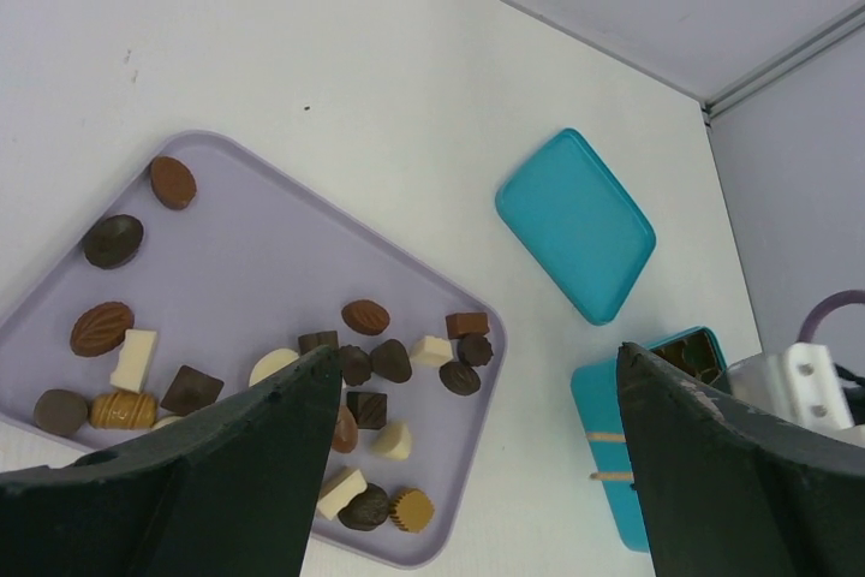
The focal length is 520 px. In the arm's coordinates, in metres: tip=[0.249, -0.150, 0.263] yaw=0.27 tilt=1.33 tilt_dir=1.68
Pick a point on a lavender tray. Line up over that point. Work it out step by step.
Lavender tray: pixel (244, 275)
Going straight down, the gripper lands at: (267, 442)
Offset right in the image ≈ -0.034 m
Offset up in the image ≈ 0.110 m
Image right, in the arm's axes = (cos(yaw), sin(yaw)) = (cos(0.27), sin(0.27)) = (0.964, 0.267)
Image up, in the arm's axes = (-sin(yaw), cos(yaw)) = (-0.267, 0.964)
Move = offset right × image right + offset up × image up = -0.034 × (0.964, 0.267) + 0.110 × (-0.267, 0.964) = (-0.062, 0.097) m
New position = tip + move = (0.249, -0.150) + (-0.062, 0.097) = (0.187, -0.053) m
Length of the move = √((-0.062)² + 0.097²) = 0.115 m
Lined up already (within 0.02 m)? 0.115 ≥ 0.02, so no
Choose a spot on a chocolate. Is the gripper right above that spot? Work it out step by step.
Chocolate: pixel (113, 239)
Going straight down, the gripper lands at: (267, 442)
Offset right in the image ≈ -0.112 m
Offset up in the image ≈ 0.107 m
Image right, in the arm's axes = (cos(yaw), sin(yaw)) = (cos(0.27), sin(0.27)) = (0.964, 0.267)
Image up, in the arm's axes = (-sin(yaw), cos(yaw)) = (-0.267, 0.964)
Move = offset right × image right + offset up × image up = -0.112 × (0.964, 0.267) + 0.107 × (-0.267, 0.964) = (-0.137, 0.073) m
New position = tip + move = (0.249, -0.150) + (-0.137, 0.073) = (0.112, -0.077) m
Length of the move = √((-0.137)² + 0.073²) = 0.155 m
Lined up (within 0.02 m)? 0.155 ≥ 0.02, so no
